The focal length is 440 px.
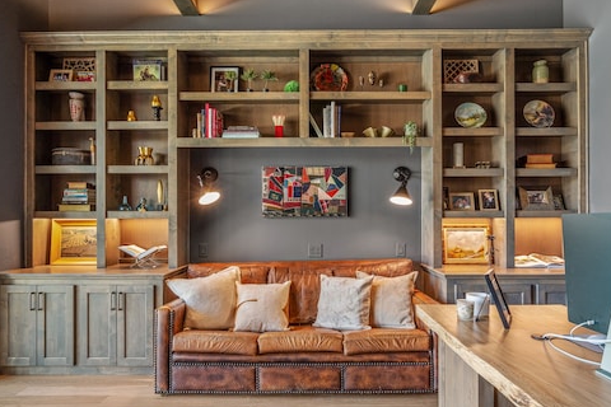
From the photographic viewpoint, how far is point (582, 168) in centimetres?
384

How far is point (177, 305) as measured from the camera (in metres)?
3.32

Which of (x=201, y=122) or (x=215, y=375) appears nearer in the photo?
(x=215, y=375)

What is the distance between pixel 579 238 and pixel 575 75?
119 inches

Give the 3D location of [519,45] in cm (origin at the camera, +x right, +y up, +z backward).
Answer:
(187, 137, -391)

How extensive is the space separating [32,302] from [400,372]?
9.76 feet

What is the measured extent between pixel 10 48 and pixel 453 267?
4250 millimetres

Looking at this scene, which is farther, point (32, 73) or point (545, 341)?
point (32, 73)

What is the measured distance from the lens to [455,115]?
13.6 feet

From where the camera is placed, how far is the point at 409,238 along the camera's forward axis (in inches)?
166

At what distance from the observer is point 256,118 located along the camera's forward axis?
4.24 meters

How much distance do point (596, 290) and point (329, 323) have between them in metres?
2.28

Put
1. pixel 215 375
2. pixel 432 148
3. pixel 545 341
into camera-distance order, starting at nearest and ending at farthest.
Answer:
1. pixel 545 341
2. pixel 215 375
3. pixel 432 148

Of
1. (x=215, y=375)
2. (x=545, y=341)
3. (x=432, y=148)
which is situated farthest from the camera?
(x=432, y=148)

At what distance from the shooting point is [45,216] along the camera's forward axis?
4.00 meters

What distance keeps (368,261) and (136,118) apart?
259cm

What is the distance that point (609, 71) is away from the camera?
11.8ft

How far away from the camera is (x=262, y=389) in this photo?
3142 mm

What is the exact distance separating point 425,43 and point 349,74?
73 centimetres

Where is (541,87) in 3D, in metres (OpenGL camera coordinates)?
(2.08, 1.02, -3.93)

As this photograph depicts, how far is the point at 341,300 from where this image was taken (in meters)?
3.50

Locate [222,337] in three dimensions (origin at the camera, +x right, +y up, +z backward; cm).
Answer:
(-61, -98, -319)

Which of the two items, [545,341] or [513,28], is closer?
[545,341]
